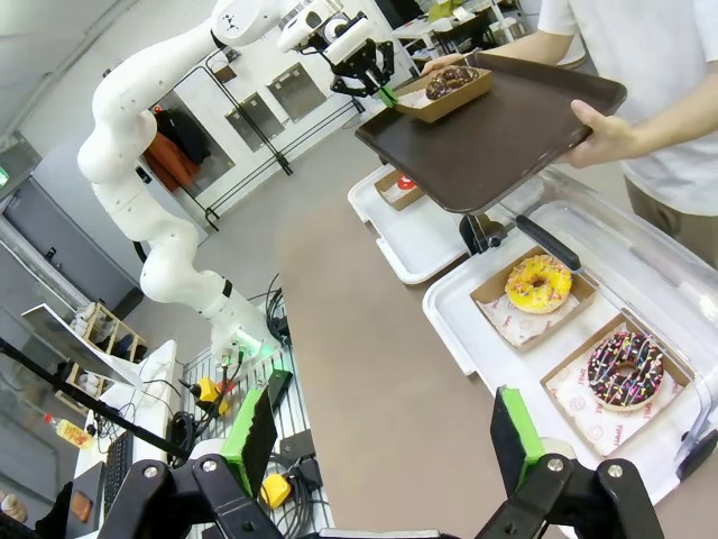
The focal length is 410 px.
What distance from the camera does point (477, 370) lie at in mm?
506

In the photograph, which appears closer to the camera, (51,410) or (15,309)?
(51,410)

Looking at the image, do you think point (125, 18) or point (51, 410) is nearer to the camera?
point (51, 410)

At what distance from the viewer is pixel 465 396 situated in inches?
20.35

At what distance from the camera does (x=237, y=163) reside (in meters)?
4.117

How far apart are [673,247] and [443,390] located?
1.240 ft

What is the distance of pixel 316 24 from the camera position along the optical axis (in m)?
0.489

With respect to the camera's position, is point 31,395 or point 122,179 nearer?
point 122,179

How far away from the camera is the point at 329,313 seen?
0.793 meters

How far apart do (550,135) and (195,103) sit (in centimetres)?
408.3

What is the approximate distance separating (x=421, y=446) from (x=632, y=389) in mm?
277

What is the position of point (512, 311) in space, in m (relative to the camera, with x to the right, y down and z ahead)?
(0.217, 0.048, 0.549)

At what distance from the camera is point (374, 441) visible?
1.795 ft

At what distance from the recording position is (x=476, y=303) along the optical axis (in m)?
0.580

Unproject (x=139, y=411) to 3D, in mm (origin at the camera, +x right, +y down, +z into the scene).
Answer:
(-634, 386, 1008)

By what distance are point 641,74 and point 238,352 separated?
1068 mm

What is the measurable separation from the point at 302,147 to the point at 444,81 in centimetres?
390.3

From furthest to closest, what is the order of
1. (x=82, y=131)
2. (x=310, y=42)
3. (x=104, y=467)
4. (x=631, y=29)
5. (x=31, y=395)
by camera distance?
(x=82, y=131) → (x=31, y=395) → (x=104, y=467) → (x=310, y=42) → (x=631, y=29)

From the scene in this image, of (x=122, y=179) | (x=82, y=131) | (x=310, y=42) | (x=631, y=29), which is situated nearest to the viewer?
(x=631, y=29)

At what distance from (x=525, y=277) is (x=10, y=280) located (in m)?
4.349

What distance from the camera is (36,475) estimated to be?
6.139 ft

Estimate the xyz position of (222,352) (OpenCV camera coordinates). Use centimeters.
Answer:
(-37.1, 20.1, 104.5)

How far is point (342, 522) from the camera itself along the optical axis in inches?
18.89
